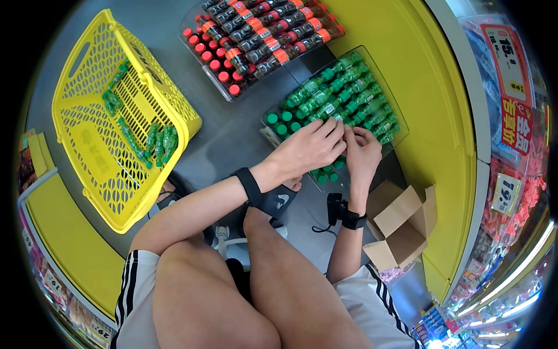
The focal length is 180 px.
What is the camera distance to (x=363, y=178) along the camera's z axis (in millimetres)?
316

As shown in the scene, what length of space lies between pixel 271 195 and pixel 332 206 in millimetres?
168

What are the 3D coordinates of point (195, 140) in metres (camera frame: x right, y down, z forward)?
(-0.264, -0.117, 0.450)

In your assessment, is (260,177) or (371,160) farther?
(371,160)

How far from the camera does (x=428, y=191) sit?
15.57 inches

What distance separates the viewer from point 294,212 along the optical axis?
23.59 inches

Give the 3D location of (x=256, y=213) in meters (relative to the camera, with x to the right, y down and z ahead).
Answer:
(-0.083, 0.081, 0.443)

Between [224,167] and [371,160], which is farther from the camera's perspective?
[224,167]

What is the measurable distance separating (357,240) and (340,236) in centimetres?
3.8

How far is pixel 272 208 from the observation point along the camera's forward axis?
46.9cm

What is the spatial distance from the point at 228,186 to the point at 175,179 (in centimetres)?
31.0

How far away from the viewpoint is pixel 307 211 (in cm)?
59.1

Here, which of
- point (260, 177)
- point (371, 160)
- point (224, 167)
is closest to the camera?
point (260, 177)

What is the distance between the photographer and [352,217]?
0.329 m

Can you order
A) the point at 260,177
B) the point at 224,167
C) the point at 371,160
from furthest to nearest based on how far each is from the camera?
the point at 224,167 → the point at 371,160 → the point at 260,177

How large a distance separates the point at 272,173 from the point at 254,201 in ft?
0.180

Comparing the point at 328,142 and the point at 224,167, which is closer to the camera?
the point at 328,142

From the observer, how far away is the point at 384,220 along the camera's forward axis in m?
0.434

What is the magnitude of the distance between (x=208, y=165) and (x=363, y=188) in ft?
1.356

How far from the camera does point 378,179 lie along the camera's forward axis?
600 millimetres

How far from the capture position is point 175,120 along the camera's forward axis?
0.656 ft

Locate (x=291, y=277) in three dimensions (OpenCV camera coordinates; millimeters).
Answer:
(3, 118, 199)

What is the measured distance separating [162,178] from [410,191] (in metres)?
0.577
